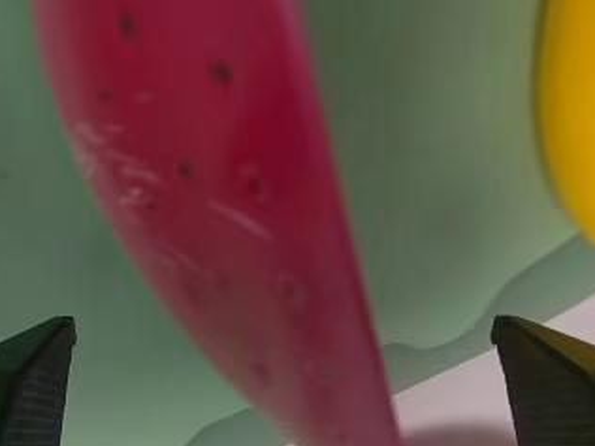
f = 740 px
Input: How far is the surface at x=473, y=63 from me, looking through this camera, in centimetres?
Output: 17.4 cm
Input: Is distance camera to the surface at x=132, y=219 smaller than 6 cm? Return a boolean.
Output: false
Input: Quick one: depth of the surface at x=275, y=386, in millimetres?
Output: 133 mm
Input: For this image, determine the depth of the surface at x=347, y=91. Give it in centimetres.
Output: 16.3 cm
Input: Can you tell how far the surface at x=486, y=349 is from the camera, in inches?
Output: 8.8 in
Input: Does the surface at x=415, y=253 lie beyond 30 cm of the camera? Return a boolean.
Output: false
